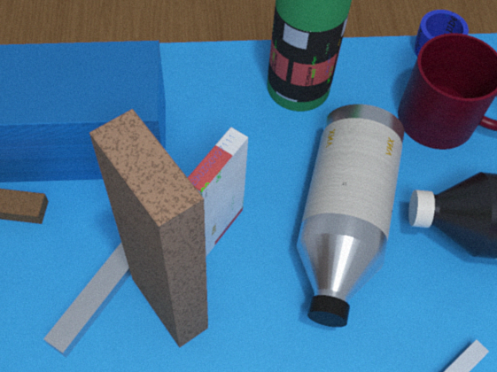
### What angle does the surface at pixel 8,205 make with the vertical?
approx. 90 deg

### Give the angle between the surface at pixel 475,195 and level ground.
approx. 33 deg

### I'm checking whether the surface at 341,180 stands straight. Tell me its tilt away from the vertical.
approx. 69 deg

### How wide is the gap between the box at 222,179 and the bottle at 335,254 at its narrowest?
approx. 5 cm

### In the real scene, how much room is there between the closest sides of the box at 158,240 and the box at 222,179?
approx. 3 cm

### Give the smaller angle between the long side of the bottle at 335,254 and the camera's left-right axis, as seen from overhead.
approx. 76 deg

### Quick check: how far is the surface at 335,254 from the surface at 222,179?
approx. 10 cm

